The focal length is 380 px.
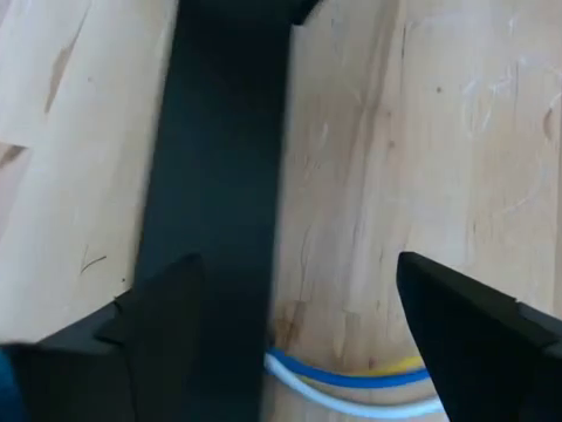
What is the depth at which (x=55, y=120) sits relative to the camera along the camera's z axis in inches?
7.64

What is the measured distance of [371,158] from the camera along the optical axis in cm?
20.1

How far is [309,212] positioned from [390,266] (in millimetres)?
47

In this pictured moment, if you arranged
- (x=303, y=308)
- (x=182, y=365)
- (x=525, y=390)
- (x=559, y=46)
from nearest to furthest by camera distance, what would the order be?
1. (x=525, y=390)
2. (x=182, y=365)
3. (x=303, y=308)
4. (x=559, y=46)

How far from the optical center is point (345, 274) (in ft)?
0.613

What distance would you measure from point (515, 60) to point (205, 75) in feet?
0.564

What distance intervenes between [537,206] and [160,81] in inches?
8.20

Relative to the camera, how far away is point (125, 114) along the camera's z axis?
0.648 ft

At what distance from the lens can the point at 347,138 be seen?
204 mm

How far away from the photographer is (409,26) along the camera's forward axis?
217 mm

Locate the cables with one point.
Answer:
[351,381]

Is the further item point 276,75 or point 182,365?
point 276,75

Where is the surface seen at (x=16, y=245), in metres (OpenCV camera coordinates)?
(-0.126, 0.016, 0.177)

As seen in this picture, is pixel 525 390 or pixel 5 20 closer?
pixel 525 390

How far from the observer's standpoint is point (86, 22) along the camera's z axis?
0.686 ft

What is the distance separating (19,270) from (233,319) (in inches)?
4.08

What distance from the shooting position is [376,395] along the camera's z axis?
6.72 inches

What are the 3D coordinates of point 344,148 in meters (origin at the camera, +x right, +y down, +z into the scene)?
(0.034, -0.033, 0.203)
